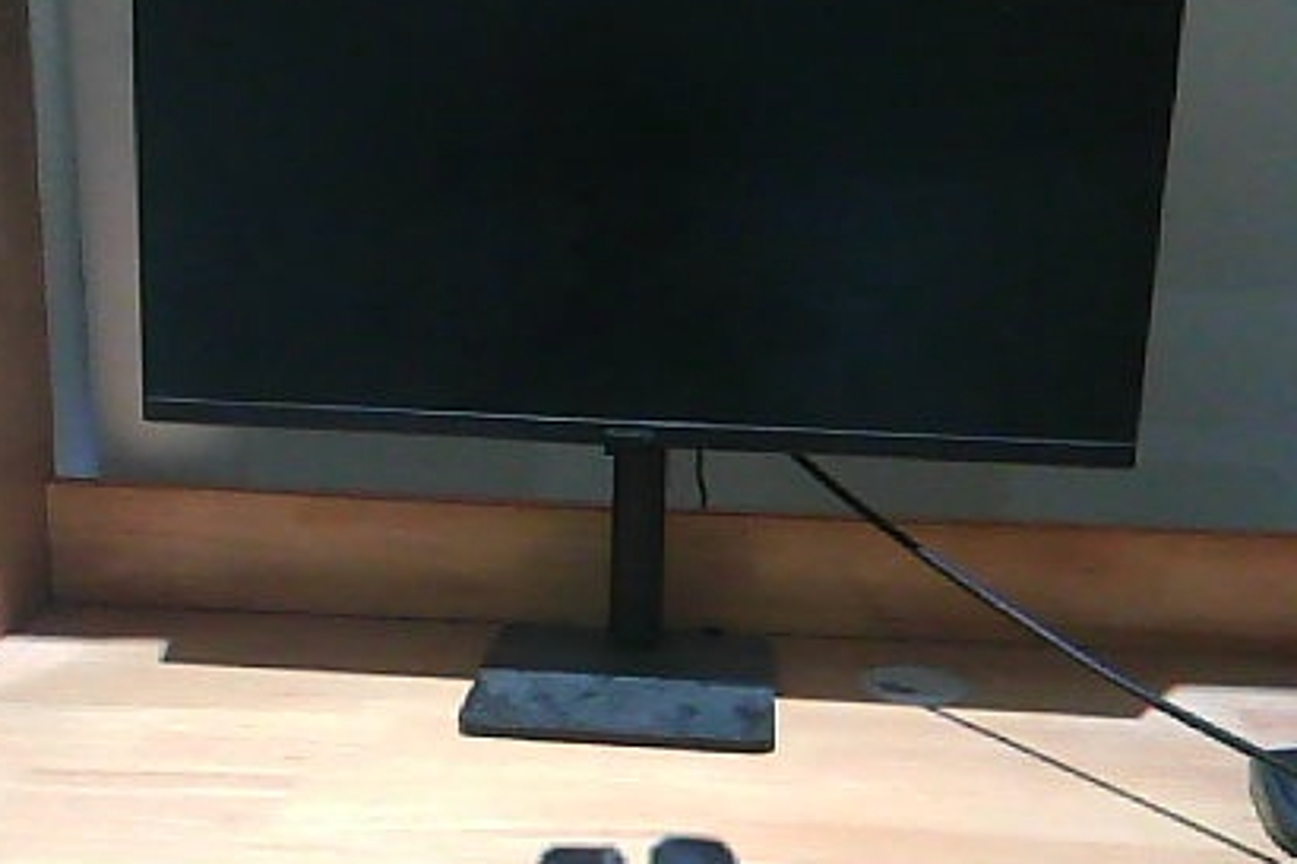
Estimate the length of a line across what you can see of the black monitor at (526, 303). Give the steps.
Actual span ≈ 52.2 cm
Endpoints: (140, 303), (1149, 303)
Span in pixels = 1149 - 140 = 1009 px
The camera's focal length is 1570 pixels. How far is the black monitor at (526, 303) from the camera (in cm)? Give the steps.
Distance = focal length * actual span / span in pixels = 1570 * 52.2 / 1009 = 81.2 cm
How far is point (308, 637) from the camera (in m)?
0.982
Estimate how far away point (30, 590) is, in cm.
98.5
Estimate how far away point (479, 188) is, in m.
0.801
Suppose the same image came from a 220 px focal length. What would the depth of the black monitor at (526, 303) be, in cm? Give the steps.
Distance = focal length * actual span / span in pixels = 220 * 52.2 / 1009 = 11.4 cm
